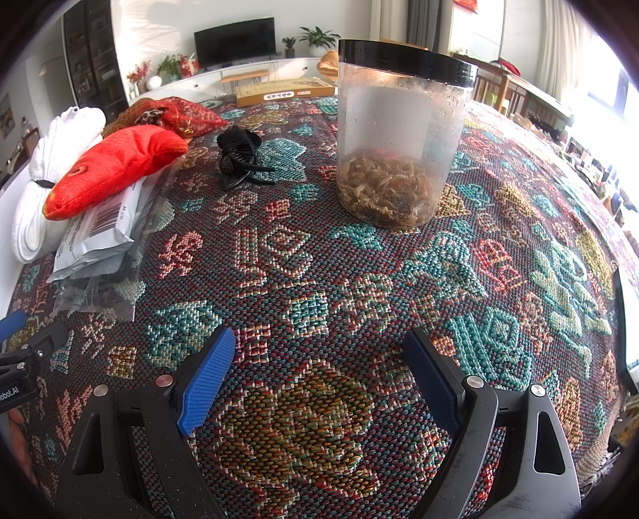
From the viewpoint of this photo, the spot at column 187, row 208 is 18.2 cm away.
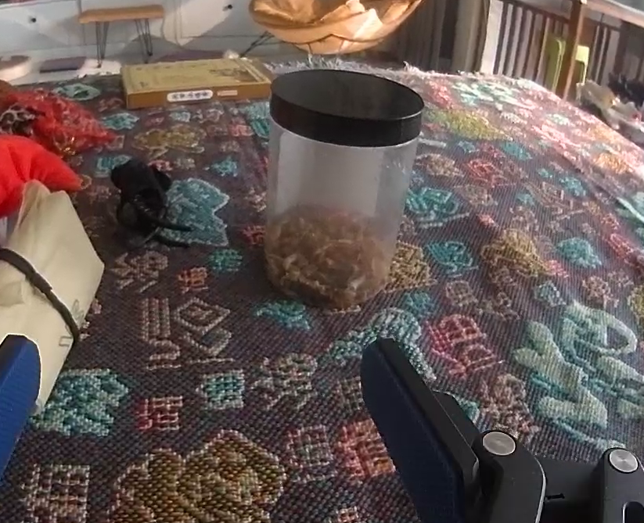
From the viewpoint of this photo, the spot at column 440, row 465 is 7.9 cm away.
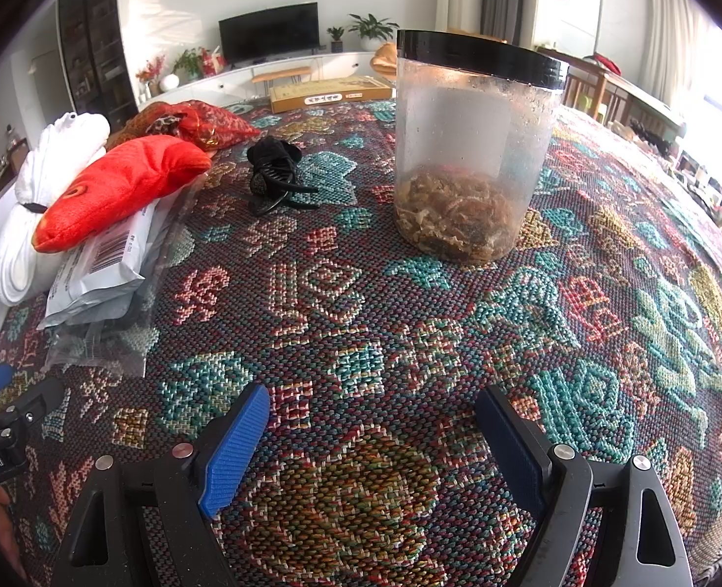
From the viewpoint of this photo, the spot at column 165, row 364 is 12.6 cm away.
